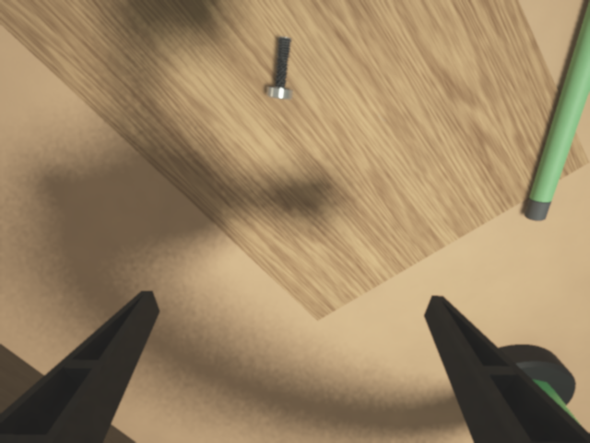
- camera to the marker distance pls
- 16.4 centimeters
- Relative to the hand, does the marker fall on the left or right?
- right
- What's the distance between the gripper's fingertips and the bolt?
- 12.9 centimeters
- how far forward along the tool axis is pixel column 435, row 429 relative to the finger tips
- 7.7 centimeters
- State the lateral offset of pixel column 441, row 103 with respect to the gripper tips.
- right 8.8 centimeters
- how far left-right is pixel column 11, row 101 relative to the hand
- left 18.2 centimeters
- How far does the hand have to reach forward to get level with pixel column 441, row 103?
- 11.8 centimeters
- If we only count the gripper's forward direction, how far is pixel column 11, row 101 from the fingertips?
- 13.0 centimeters
